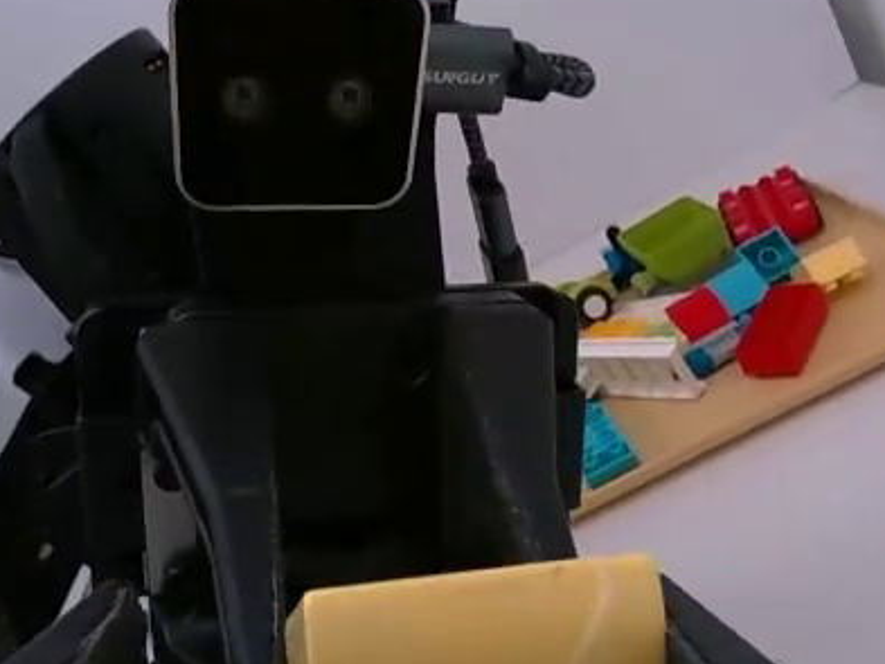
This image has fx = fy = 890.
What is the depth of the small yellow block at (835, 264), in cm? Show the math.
Actual size ~ 3.4 cm
Endpoints: (808, 278), (861, 252)
Size in pixels = sqrt((861 - 808)**2 + (278 - 252)**2) = 59 px
Depth = focal length * actual size / size in pixels = 890 * 3.4 / 59 = 51.3 cm
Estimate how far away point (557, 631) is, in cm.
7.3
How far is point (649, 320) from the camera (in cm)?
61.1
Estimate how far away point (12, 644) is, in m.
0.419
